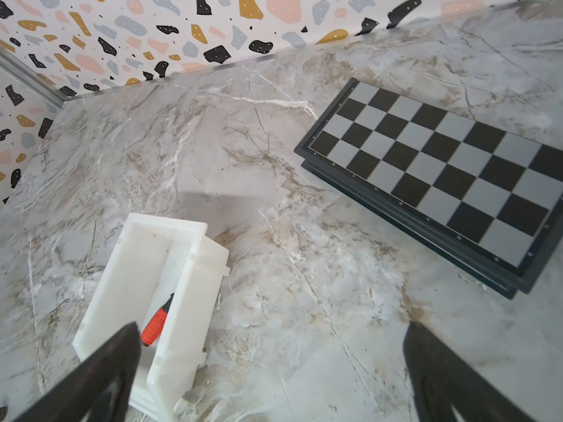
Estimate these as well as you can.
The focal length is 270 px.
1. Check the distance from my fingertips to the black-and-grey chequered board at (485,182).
253 mm.
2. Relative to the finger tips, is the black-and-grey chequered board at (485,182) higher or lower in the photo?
Higher.
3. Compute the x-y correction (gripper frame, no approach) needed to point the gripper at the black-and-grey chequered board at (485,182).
Right by 194 mm, then down by 21 mm.
